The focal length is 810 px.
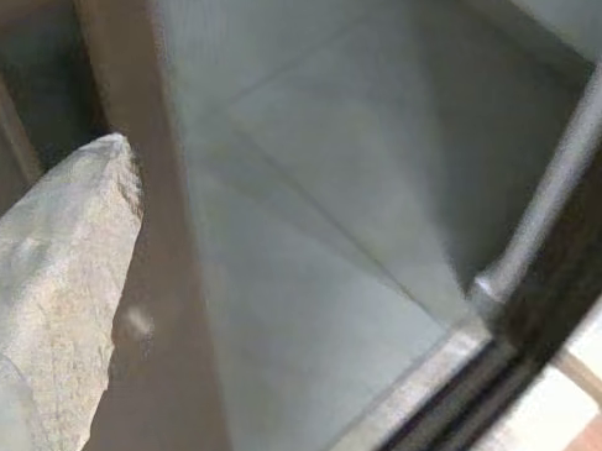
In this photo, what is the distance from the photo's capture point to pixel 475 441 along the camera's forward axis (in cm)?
117.1

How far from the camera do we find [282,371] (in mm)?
1243

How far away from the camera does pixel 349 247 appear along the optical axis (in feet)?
4.438

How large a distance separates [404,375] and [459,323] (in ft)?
0.418

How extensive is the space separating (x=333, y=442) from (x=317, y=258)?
30.5 centimetres

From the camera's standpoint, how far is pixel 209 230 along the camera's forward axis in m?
1.357

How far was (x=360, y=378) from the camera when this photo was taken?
124.0cm

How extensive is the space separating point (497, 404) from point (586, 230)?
38.7 cm

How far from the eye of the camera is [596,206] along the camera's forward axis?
866 millimetres

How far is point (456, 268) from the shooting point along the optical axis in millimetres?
1343

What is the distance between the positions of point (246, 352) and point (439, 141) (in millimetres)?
531

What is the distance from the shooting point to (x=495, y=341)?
124.4 cm

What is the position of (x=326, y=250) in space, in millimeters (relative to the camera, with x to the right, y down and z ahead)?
(46, 40, 1349)

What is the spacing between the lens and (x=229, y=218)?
1372 millimetres

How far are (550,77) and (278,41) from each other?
1.788 feet

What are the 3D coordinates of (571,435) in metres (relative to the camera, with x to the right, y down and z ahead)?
(0.408, 0.316, 1.181)

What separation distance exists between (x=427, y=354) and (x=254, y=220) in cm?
36.5

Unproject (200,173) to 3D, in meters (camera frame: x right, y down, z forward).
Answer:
(-0.169, -0.090, 1.413)
